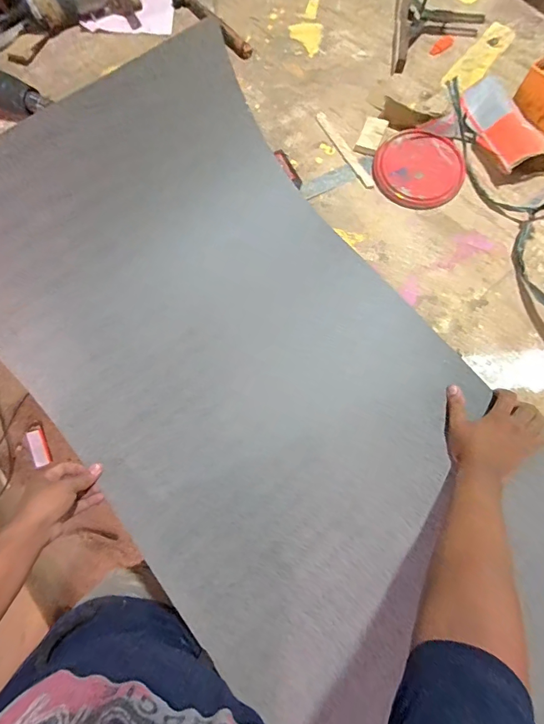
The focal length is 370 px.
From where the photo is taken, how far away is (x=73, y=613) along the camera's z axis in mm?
576

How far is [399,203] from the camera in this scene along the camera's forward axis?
732 mm

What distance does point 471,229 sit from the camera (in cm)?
71.1

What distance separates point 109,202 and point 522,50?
0.97 meters

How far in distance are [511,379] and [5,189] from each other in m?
0.87

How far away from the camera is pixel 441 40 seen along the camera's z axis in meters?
0.83

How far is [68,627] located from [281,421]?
0.43 metres

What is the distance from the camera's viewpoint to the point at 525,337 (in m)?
0.66

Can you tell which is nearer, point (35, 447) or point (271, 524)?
point (271, 524)

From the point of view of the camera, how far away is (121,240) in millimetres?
646

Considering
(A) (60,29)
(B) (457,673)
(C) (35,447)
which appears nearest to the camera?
(B) (457,673)

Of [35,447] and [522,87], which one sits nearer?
[522,87]

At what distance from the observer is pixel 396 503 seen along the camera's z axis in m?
0.58

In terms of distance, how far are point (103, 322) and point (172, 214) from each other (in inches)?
8.92

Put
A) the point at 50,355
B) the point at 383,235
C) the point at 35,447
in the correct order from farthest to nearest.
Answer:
the point at 35,447 → the point at 383,235 → the point at 50,355

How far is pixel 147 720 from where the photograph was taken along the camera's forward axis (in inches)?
11.85

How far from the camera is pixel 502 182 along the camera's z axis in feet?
2.45

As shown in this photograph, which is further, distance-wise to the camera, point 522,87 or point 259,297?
point 522,87

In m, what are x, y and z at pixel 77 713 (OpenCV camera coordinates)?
(-0.147, 0.267, 0.278)

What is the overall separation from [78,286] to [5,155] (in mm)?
203

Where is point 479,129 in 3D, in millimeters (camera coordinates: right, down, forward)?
(424, -474, 749)

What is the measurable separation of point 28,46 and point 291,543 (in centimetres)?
122.1

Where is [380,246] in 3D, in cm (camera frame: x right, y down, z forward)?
(21.0, -22.3, 70.9)
